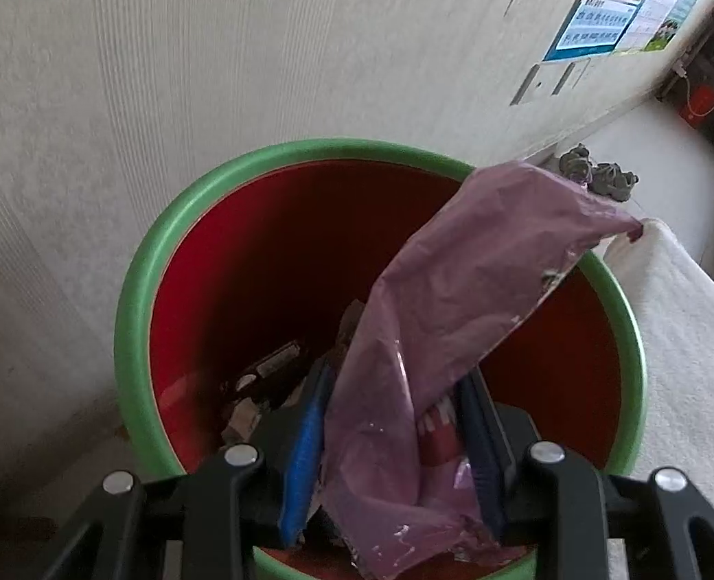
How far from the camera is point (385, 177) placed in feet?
0.81

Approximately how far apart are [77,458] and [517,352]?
61.8 centimetres

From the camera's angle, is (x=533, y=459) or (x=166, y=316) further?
(x=166, y=316)

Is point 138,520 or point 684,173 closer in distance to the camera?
point 138,520

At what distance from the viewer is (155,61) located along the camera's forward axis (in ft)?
0.68

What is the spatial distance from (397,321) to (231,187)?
0.13 meters

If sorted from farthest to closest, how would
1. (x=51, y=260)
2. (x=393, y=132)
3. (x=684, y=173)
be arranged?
(x=684, y=173) > (x=393, y=132) > (x=51, y=260)

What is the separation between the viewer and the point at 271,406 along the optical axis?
1.003 ft

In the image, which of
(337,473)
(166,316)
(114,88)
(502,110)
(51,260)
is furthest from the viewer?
(502,110)

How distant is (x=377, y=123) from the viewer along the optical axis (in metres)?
0.43

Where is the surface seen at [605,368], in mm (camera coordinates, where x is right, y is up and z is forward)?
(126, -42, 187)

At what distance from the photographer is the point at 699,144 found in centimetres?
158.0

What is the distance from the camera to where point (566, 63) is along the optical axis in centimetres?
62.4

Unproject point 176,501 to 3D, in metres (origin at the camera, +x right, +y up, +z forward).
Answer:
(-0.038, -0.043, 0.073)

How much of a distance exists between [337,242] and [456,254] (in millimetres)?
177

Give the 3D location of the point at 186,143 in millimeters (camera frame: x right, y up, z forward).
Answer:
(-128, 106, 281)

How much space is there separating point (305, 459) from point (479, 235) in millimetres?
72

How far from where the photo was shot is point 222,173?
0.628 ft

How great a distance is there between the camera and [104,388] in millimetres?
437

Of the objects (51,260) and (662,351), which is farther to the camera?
(51,260)

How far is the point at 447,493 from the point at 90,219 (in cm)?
29.7

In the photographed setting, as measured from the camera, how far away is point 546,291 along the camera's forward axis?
0.333ft

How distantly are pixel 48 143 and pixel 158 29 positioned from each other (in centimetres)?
9.5
